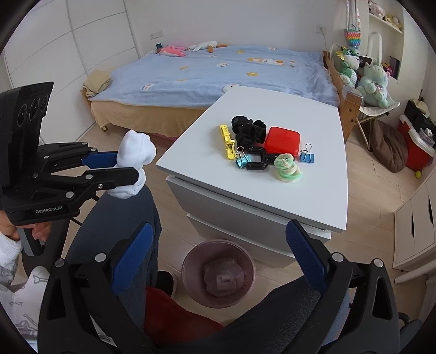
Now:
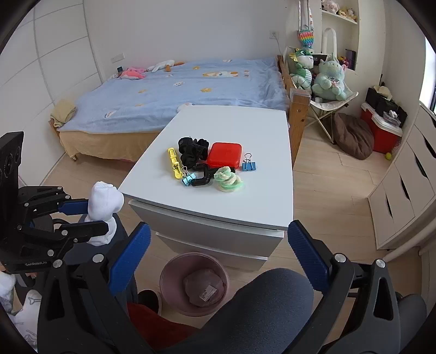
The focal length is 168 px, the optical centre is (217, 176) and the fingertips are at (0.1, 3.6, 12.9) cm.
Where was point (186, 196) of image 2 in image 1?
[238, 180]
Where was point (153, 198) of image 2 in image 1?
[197, 177]
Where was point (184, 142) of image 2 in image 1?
[239, 120]
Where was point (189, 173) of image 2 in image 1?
[244, 155]
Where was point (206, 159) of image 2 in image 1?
[263, 142]
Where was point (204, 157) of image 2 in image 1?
[261, 140]
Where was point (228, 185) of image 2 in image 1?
[288, 174]
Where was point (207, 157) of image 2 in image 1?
[264, 140]
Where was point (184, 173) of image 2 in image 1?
[237, 153]
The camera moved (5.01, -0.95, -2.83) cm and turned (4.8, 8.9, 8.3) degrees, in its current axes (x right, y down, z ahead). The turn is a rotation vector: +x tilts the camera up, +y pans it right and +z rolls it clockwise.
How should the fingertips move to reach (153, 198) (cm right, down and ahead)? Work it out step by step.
In image 1: (197, 177)
Lens distortion: too large to triangulate
Estimated depth: about 29.2 cm
Right of the camera: about -11.8 cm
Down from the camera: about 4.1 cm
Offset = (right, down, depth) - fingertips = (-11.8, 4.1, 29.2) - (0.1, 3.6, 12.9) = (-11.9, 0.5, 16.3) cm
Between the fingers? no
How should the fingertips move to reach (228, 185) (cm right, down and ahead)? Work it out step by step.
In image 1: (288, 174)
Lens distortion: too large to triangulate
Estimated depth: about 27.7 cm
Right of the camera = (x - centre x) * depth / focal length = (228 - 217) * 27.7 / 168 = 1.8 cm
Down from the camera = (y - centre y) * depth / focal length = (185 - 176) * 27.7 / 168 = 1.5 cm
Offset = (right, down, depth) - fingertips = (1.8, 1.5, 27.7) - (0.1, 3.6, 12.9) = (1.7, -2.1, 14.8) cm
Between the fingers? no
